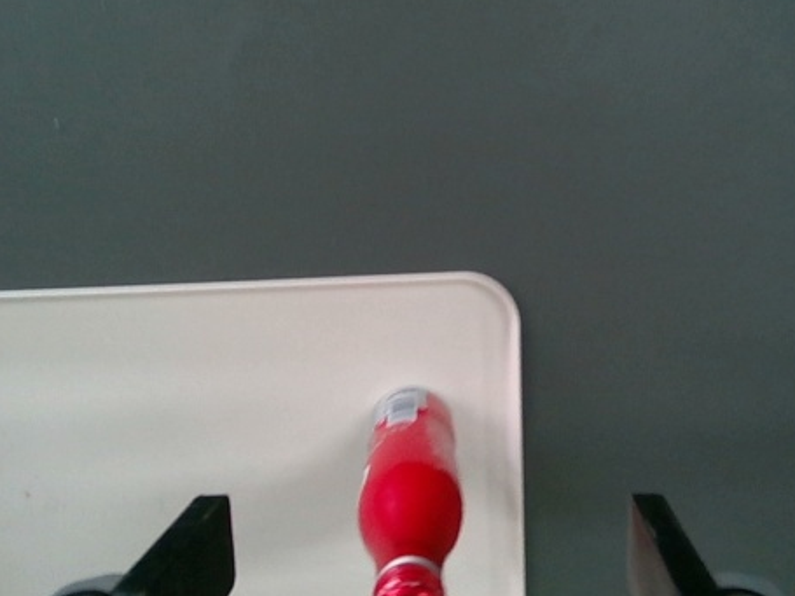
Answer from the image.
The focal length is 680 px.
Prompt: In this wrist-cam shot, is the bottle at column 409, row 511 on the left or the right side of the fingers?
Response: Left

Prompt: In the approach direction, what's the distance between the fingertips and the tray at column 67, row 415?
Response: 233 mm

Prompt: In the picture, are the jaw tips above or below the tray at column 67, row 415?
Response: Below

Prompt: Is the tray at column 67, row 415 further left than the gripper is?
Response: Yes

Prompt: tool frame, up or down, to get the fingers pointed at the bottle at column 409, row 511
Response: Down

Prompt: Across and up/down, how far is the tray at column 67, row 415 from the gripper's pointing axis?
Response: 227 mm to the left / 60 mm down

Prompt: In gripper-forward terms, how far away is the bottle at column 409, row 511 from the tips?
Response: 106 mm

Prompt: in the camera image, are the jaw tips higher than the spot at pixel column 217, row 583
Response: Yes

